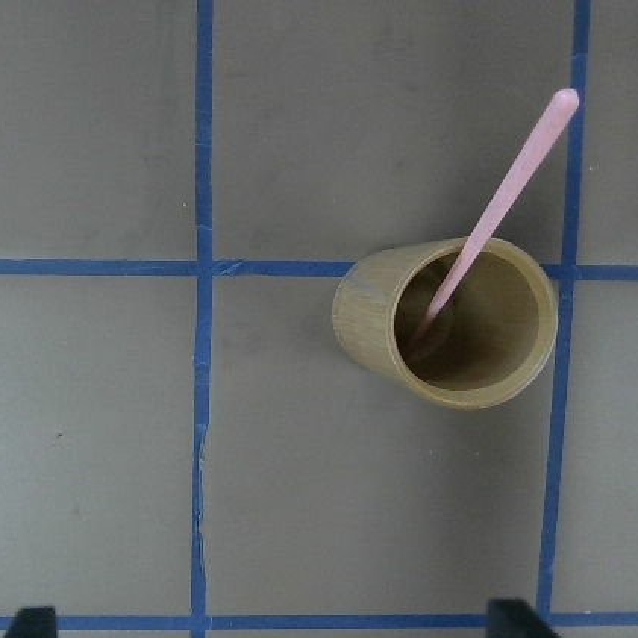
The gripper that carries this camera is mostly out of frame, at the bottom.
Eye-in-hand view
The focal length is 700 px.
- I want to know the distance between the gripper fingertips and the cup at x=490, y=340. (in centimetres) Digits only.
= 27.9
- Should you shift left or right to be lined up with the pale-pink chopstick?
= right
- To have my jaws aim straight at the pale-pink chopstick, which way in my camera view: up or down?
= up
